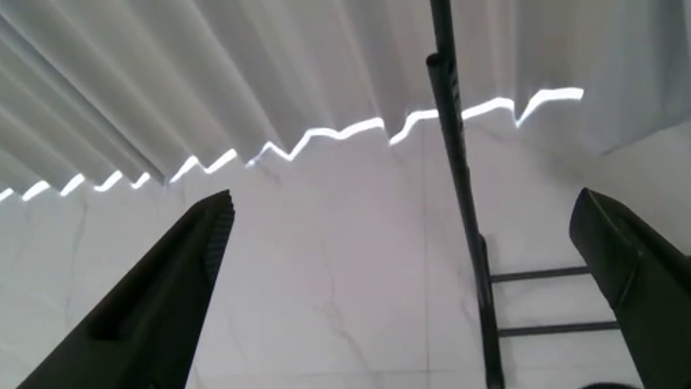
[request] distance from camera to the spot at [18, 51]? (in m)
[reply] approximately 1.31 metres
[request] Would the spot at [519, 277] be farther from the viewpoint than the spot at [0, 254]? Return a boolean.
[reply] false
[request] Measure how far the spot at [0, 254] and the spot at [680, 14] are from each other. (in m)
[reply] approximately 2.23 metres
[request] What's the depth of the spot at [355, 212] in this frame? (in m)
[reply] approximately 1.36 metres
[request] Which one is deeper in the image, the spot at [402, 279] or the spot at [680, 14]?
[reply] the spot at [402, 279]
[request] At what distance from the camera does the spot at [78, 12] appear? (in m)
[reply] approximately 1.24 metres
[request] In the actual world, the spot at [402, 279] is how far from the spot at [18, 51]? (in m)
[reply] approximately 1.27 metres
